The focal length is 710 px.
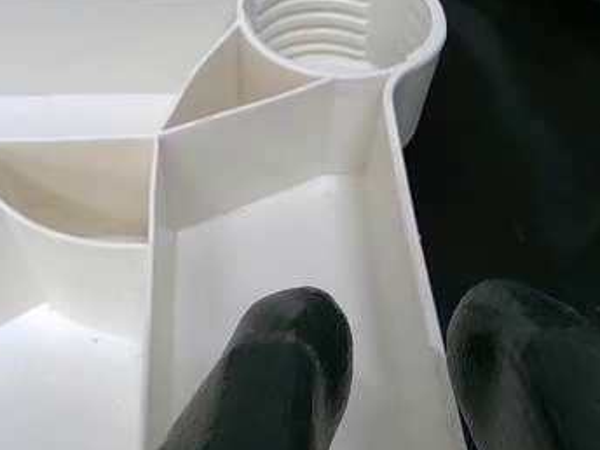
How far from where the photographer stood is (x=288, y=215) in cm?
19.1

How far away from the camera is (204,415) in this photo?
6.7cm

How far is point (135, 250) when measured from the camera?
0.156m

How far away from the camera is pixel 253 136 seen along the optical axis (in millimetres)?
180

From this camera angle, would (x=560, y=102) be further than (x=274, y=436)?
Yes

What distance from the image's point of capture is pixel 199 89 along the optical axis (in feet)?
0.634

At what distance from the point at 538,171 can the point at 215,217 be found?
0.093 meters

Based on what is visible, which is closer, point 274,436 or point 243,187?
point 274,436

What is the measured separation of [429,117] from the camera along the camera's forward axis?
209 millimetres

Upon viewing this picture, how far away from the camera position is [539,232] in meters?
0.187

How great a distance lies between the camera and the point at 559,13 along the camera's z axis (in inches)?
9.89

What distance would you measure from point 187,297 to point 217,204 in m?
0.028

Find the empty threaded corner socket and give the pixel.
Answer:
(339,11)

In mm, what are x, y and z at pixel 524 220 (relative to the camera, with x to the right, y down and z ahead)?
(61, -1, 190)

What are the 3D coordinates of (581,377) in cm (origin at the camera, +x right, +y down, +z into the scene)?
(2.7, 1.4, 6.5)

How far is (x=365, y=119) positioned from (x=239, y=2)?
46 mm

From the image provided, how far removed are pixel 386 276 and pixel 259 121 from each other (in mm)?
49

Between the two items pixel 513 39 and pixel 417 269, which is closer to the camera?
pixel 417 269
